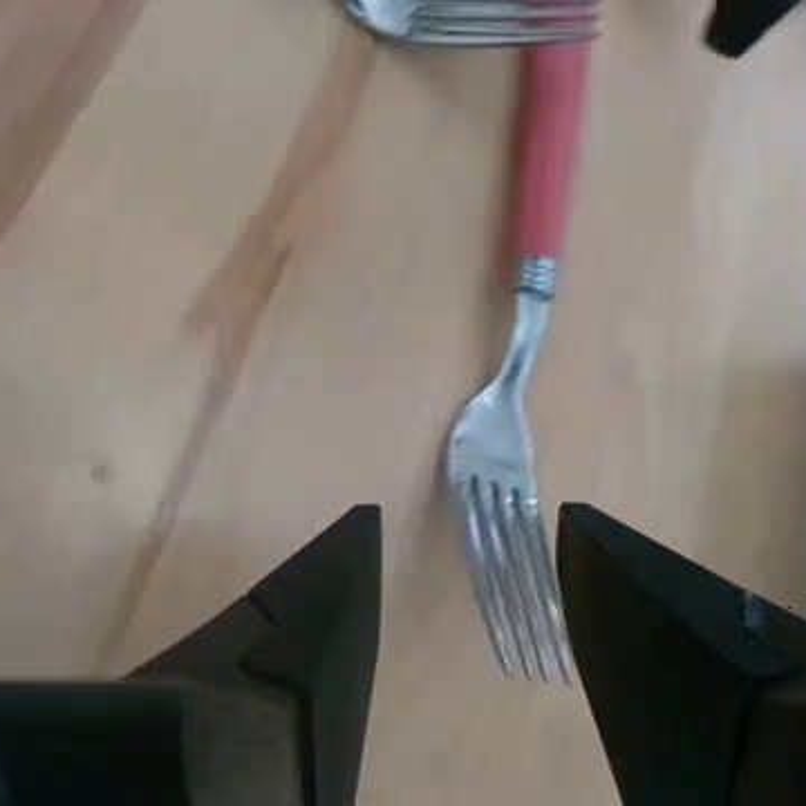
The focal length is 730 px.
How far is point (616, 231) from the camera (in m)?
0.207
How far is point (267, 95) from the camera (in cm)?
15.6
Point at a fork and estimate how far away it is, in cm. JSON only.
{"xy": [491, 469], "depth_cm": 16.7}
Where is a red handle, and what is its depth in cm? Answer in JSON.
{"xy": [556, 63], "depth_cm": 19.8}
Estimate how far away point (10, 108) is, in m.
0.129
